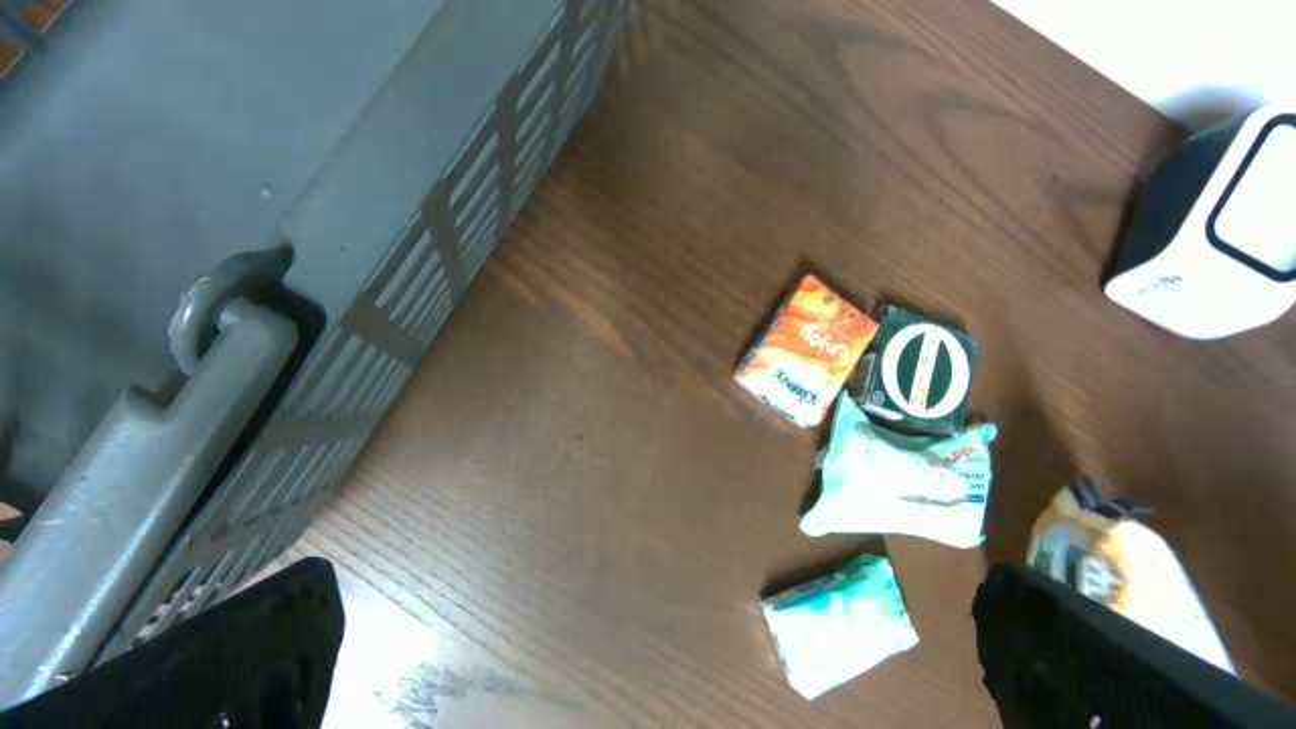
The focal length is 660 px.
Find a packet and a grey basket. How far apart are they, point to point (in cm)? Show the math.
Packet: pixel (906, 482), depth ≈ 36.5 cm
Grey basket: pixel (397, 205), depth ≈ 10.9 cm
Gap in the image plane ≈ 20.4 cm
Depth gap = 36.5 - 10.9 = 25.6 cm
Straight-line distance = sqrt(gap in the image plane^2 + depth gap^2) = sqrt(20.4^2 + 25.6^2) = 32.7 cm
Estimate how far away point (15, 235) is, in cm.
32.2
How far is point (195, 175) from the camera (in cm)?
34.0
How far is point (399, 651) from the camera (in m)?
0.344
